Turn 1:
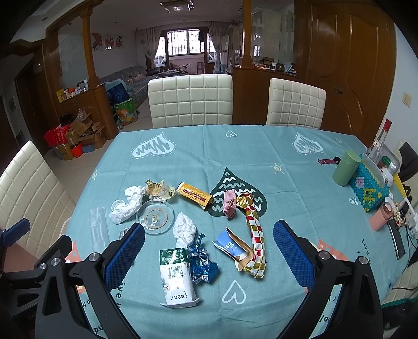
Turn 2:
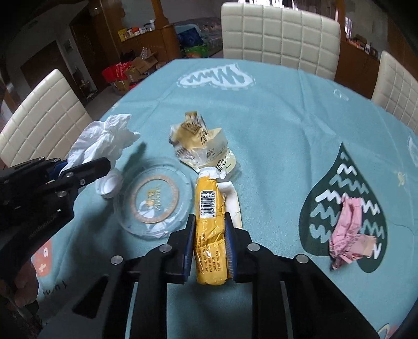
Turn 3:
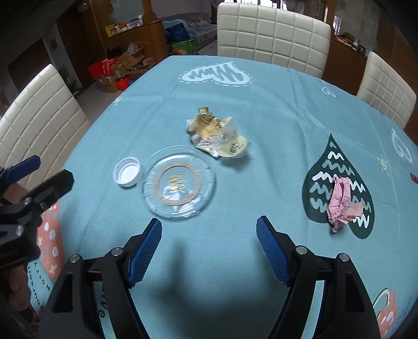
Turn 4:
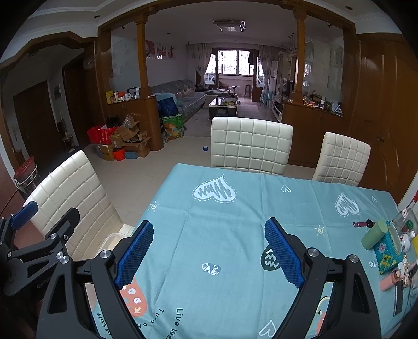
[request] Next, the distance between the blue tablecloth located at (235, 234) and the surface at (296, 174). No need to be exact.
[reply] 1.87 m.
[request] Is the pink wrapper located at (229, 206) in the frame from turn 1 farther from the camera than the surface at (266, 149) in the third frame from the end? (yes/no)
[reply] Yes.
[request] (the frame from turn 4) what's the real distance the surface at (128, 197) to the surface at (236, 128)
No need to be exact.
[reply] 1.47 m.
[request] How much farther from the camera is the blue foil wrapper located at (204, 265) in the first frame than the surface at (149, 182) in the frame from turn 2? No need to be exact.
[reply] 0.07 m.
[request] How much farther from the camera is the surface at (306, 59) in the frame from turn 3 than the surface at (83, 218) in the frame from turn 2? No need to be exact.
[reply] 0.20 m.
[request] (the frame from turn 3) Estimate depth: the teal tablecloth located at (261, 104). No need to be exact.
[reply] 0.25 m.
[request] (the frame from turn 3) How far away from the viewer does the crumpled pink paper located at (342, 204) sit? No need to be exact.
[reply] 0.14 m.
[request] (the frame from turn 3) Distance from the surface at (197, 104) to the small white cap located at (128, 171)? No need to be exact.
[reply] 0.16 m.
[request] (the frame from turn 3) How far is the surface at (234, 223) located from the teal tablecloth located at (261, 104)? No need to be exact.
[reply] 0.21 m.
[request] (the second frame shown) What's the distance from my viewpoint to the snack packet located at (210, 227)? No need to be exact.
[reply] 0.10 m.
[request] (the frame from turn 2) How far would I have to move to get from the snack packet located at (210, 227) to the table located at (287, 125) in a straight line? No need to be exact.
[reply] 0.18 m.
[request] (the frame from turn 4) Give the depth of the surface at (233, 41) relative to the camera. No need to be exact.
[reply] 3.93 m.
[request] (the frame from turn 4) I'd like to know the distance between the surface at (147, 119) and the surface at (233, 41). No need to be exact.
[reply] 4.49 m.
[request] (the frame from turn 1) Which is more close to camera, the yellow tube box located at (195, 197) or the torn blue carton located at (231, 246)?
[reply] The torn blue carton.
